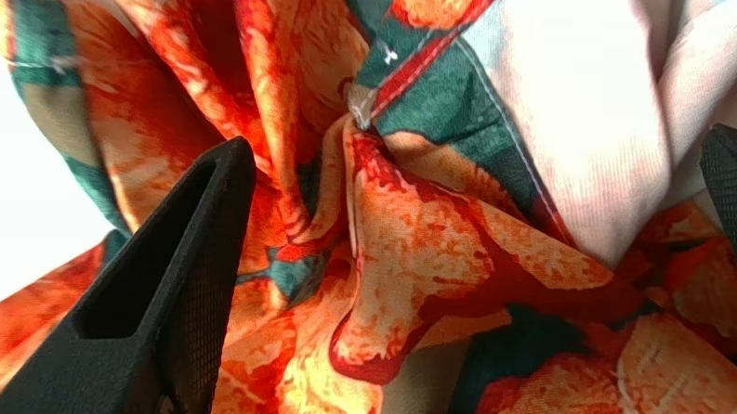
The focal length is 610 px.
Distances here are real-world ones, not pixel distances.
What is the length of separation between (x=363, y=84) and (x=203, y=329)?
7.7 centimetres

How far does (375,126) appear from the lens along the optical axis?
144mm

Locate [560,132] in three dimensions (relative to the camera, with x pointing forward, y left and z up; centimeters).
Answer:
(13.2, -4.3, 1.7)

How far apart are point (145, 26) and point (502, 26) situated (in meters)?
0.09

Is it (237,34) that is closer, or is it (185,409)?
(185,409)

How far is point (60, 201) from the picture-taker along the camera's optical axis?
0.17 m

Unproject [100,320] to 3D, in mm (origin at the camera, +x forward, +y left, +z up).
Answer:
(83, 35, -15)

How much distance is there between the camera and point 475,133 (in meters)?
0.14

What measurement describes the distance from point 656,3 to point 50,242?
0.538ft

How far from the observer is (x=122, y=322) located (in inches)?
3.32

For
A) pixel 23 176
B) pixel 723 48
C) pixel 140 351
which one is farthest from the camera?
pixel 23 176

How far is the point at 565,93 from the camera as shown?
13.1cm

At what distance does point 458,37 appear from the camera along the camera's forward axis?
137 millimetres

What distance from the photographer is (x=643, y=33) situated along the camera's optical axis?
125mm

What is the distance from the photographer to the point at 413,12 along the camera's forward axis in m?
0.15

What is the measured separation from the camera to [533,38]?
133 mm

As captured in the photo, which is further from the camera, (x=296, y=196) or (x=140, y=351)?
(x=296, y=196)

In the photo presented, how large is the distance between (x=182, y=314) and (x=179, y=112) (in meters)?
0.08

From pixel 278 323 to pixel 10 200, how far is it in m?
0.08

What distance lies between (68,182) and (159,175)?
3.8cm

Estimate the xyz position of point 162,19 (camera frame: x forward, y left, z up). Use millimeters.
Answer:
(148, 50, 45)

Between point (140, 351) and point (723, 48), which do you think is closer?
point (140, 351)

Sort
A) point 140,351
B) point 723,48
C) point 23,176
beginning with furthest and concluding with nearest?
point 23,176
point 723,48
point 140,351
